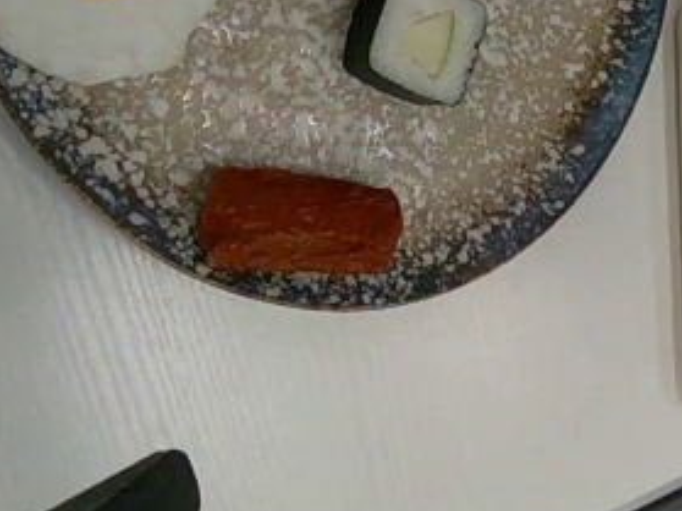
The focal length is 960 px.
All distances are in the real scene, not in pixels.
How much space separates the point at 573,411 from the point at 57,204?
23.9 centimetres

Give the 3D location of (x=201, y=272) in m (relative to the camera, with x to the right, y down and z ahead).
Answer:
(-0.045, 0.006, 0.329)

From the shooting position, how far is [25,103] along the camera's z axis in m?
0.304

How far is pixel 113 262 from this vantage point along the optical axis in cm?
33.6

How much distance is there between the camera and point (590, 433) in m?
0.436

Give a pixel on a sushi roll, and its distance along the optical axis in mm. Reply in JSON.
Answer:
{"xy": [416, 35], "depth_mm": 342}

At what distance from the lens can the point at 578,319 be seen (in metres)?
0.423

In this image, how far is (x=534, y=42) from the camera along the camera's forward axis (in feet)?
1.276

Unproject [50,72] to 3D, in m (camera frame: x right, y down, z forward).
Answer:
(-0.085, -0.054, 0.308)

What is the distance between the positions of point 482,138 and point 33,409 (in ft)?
0.636

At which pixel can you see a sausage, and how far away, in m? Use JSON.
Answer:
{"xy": [299, 218], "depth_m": 0.335}

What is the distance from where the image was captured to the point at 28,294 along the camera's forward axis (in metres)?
0.326

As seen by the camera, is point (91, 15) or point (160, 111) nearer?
point (91, 15)

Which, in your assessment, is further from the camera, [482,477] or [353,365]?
[482,477]

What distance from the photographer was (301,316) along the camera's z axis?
36.6 cm

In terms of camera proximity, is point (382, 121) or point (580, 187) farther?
point (580, 187)

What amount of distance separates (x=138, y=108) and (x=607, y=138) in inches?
7.45

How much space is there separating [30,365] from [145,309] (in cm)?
4.1

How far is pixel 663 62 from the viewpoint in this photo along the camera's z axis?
42.5 cm
